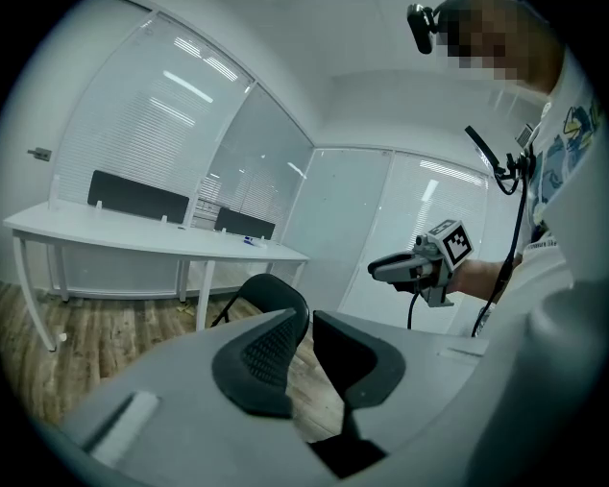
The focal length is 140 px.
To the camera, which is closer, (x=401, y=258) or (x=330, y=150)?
(x=401, y=258)

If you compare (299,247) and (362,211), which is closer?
(362,211)

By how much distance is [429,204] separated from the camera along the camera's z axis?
1178 mm

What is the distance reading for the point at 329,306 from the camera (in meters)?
1.598

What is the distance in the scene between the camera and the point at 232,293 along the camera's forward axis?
1.661 m

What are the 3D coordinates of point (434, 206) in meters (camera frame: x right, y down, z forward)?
(1.318, -0.363, 1.153)

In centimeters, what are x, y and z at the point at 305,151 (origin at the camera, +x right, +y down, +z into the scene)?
(2.3, -132.3, 186.0)

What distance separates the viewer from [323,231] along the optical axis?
1753 mm

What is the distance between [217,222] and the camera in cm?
125.1

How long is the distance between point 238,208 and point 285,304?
3.860 ft

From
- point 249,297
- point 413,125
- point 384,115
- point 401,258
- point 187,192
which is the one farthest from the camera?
point 384,115

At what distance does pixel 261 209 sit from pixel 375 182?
1.360 m

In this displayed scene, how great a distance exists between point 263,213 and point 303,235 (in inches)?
22.72

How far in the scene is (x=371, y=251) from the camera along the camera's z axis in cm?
145.0

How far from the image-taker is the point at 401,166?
1330 millimetres

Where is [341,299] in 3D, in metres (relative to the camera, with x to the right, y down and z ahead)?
(0.415, 0.628, 1.546)

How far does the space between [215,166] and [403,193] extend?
6.148ft

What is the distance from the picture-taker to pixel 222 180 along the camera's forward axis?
3.856 feet

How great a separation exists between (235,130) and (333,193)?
50.54 inches

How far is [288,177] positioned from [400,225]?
4.772 feet

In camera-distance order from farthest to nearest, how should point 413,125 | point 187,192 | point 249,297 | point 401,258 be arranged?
1. point 413,125
2. point 187,192
3. point 249,297
4. point 401,258

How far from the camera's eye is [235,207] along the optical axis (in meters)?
1.381

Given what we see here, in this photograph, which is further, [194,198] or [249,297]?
[194,198]
